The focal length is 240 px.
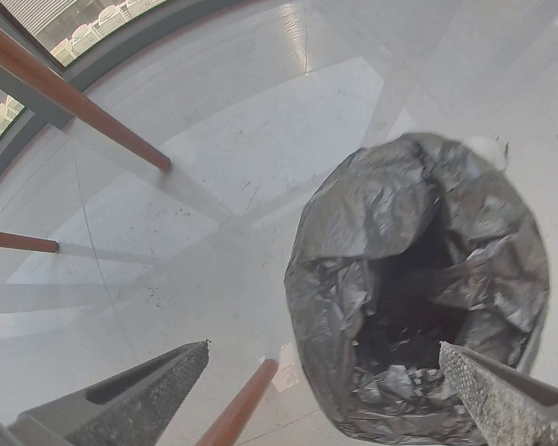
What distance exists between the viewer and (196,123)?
1.415 ft

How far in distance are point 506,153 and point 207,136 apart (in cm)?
60.8

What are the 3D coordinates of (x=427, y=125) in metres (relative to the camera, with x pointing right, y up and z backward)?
(0.279, 0.190, -0.396)

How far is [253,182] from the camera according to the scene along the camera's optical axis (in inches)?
15.90

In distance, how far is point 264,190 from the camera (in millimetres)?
400

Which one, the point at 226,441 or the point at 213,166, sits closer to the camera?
the point at 226,441

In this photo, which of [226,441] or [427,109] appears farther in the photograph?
[427,109]

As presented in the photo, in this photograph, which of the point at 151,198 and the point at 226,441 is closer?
the point at 226,441

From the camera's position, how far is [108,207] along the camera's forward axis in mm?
420

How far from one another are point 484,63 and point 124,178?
0.851 metres

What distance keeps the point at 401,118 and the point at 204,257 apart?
1.408 ft

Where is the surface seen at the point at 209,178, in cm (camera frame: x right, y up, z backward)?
(-12.0, 7.5, -41.1)

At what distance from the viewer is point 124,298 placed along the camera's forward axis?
0.389 meters

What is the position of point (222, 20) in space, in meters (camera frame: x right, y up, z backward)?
(-0.147, 0.473, -0.474)

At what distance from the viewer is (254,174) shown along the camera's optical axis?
0.406 m

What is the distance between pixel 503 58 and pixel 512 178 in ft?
1.231

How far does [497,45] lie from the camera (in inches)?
16.23

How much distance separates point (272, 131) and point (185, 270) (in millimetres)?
276

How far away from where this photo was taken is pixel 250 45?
1.485ft

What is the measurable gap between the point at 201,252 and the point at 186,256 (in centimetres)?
2.7

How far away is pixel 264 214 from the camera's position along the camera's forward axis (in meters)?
0.392
